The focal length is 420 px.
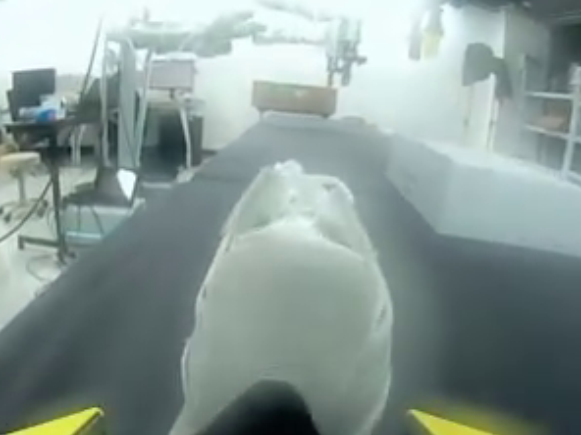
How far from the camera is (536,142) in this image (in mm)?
4446

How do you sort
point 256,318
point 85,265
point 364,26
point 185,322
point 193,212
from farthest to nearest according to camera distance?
point 364,26
point 193,212
point 85,265
point 185,322
point 256,318

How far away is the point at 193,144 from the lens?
15.175ft

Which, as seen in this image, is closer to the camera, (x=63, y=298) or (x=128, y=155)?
(x=63, y=298)

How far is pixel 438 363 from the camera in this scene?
25.1 centimetres

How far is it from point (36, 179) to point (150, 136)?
1501mm

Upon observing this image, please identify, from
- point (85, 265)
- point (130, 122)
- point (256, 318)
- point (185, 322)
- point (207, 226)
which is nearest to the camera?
point (256, 318)

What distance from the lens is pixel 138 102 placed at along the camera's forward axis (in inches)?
89.00

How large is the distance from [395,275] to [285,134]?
3.679 feet

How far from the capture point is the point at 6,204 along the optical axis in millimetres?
2740

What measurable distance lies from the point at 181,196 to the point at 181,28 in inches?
61.34

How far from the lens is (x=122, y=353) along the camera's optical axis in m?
0.227

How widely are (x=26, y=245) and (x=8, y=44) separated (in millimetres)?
3530

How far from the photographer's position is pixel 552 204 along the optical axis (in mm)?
510

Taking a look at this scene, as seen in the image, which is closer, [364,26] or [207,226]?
[207,226]

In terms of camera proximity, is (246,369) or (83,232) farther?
(83,232)

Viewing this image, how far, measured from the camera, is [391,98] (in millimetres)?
4480

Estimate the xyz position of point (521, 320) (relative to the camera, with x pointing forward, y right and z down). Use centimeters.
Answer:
(32.0, 20.8, 8.5)

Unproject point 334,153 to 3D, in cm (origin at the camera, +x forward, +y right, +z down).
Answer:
(111.9, 12.0, -17.5)

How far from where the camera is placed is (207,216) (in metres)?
0.497

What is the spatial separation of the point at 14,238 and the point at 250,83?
9.972ft

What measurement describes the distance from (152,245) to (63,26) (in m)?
4.931

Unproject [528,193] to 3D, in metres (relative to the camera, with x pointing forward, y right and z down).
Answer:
(0.507, 0.331, -0.043)
